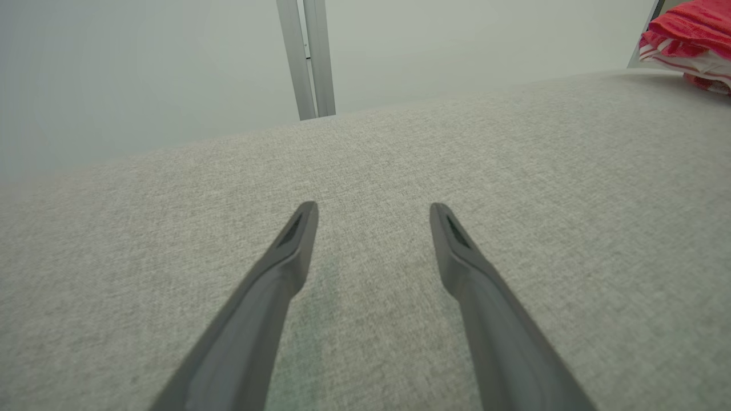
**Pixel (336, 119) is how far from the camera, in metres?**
0.254 metres

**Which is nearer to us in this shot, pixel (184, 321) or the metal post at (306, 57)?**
pixel (184, 321)

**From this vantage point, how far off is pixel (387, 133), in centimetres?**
22.3 centimetres

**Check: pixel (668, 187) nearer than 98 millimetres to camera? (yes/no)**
no

